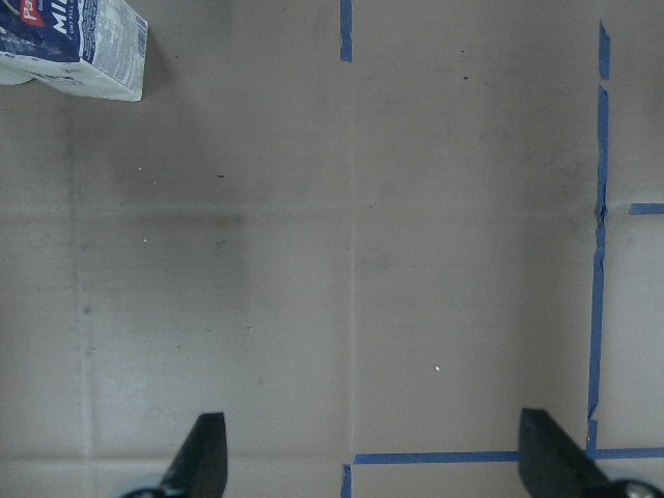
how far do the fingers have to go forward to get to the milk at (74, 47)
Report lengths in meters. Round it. Approximately 0.17 m
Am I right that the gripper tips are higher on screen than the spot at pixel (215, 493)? Yes
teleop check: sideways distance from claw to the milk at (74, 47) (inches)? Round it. 7 in to the left
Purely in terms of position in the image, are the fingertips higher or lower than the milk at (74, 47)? Lower
